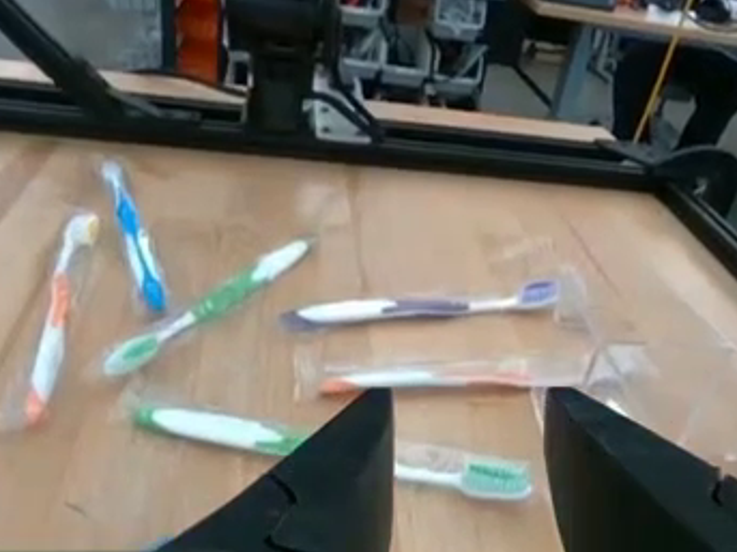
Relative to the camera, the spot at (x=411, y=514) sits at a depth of 30.3 centimeters.
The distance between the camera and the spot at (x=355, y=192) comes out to 58.4 centimeters.
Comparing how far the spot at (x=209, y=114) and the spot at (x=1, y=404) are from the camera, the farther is the spot at (x=209, y=114).
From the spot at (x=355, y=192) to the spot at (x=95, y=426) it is 31.6 centimeters.
